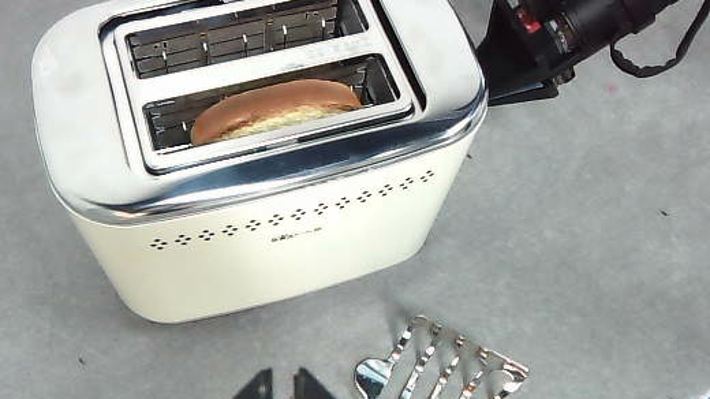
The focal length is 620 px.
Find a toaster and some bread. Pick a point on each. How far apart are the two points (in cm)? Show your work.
Toaster: pixel (262, 217), depth ≈ 33.3 cm
Bread: pixel (287, 104), depth ≈ 33.1 cm
Offset across the image ≈ 6.2 cm
Depth offset = 33.3 - 33.1 = 0.2 cm
Straight-line distance = √(offset across the image² + depth offset²) = √(6.2² + 0.2²) = 6.2 cm
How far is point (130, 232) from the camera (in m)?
0.316
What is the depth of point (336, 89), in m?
0.344
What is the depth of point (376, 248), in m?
0.425
